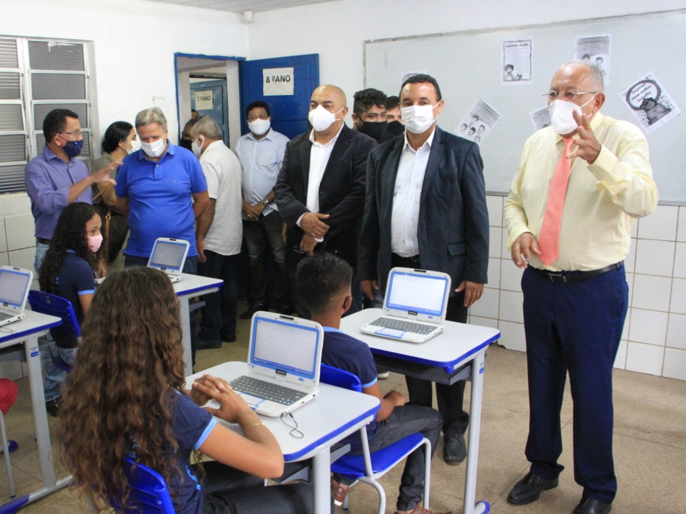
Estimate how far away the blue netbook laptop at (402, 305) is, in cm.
263.7
